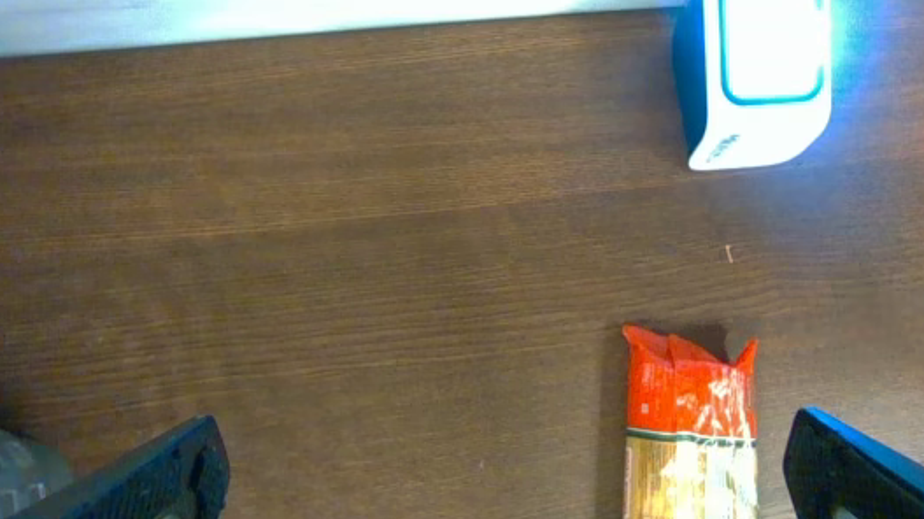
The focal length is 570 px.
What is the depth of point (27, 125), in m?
0.395
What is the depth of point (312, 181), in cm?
40.5
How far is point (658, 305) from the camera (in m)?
0.409
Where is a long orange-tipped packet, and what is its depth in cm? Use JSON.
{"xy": [689, 516], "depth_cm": 34.5}
